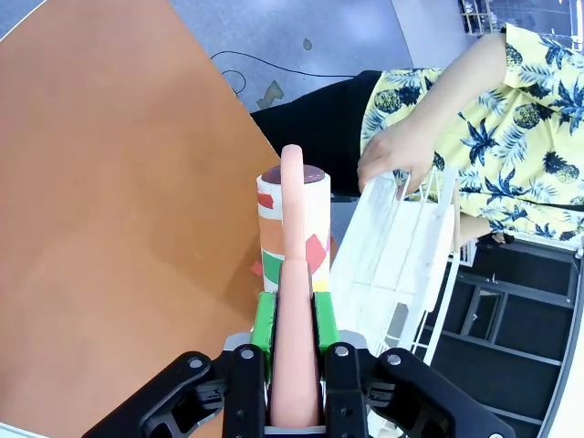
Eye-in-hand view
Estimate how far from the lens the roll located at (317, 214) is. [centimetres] 17.5 cm.
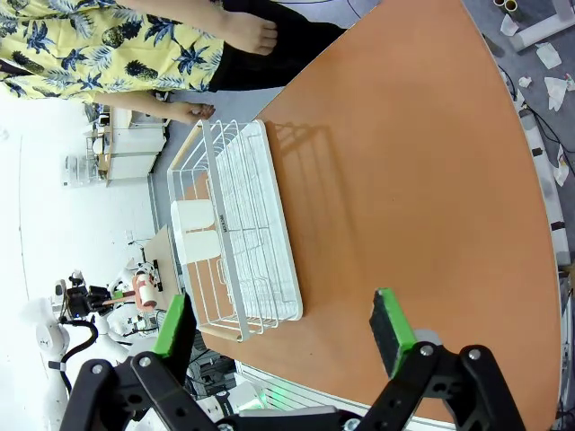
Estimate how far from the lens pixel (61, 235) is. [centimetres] 323.9 cm.
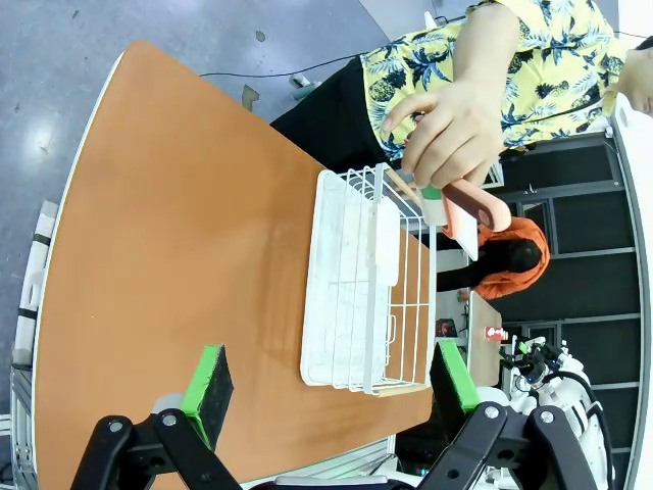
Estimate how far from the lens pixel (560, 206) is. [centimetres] 441.8 cm.
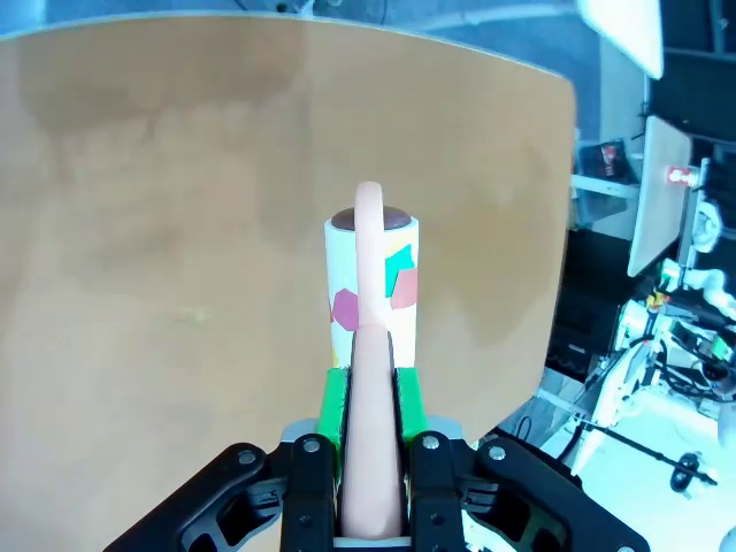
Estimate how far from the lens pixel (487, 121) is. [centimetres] 44.6 cm.
